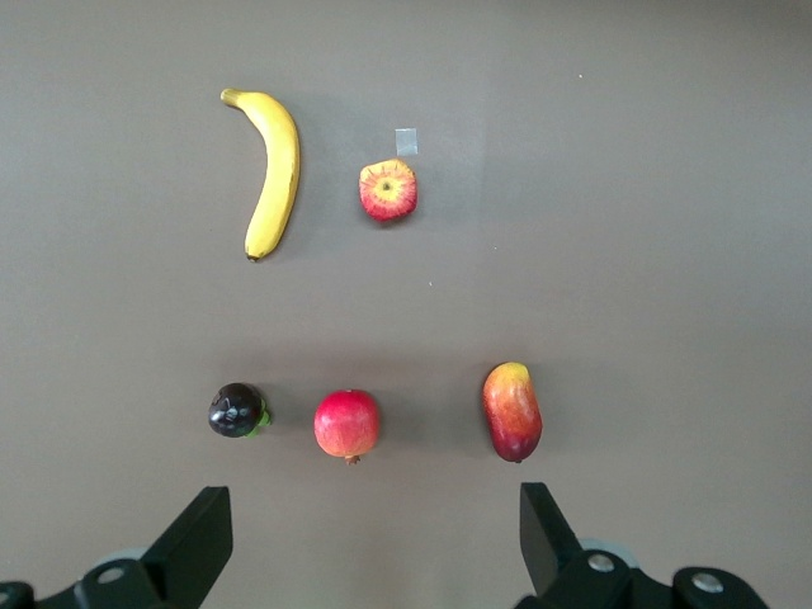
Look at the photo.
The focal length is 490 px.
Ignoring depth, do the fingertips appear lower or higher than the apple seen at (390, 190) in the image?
Lower.

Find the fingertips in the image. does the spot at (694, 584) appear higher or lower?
Lower.

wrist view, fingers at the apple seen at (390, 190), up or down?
Up.

